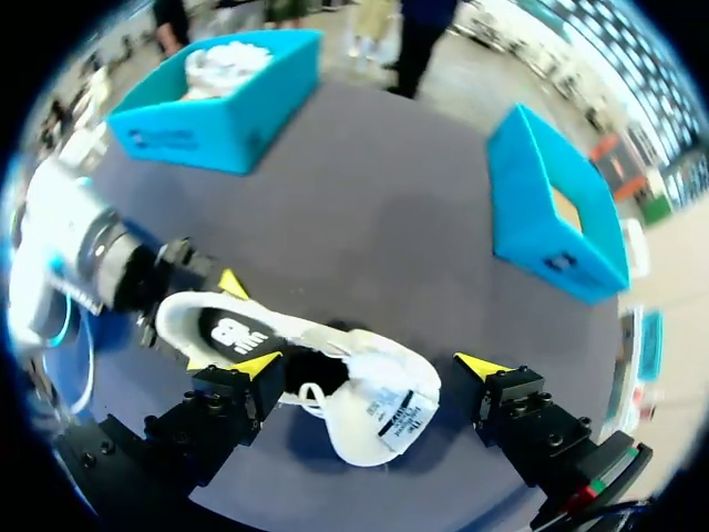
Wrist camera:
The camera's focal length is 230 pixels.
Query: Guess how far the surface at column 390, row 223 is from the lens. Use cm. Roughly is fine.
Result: 32 centimetres from the camera.
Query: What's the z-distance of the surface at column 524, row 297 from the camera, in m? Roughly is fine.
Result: Roughly 0.34 metres.
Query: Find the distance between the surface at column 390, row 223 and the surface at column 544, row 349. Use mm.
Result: Best guess: 361 millimetres.
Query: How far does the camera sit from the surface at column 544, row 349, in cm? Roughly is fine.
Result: It's roughly 32 centimetres from the lens.
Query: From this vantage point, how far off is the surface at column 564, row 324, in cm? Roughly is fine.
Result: Close to 35 centimetres.
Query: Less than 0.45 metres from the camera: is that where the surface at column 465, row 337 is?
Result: Yes
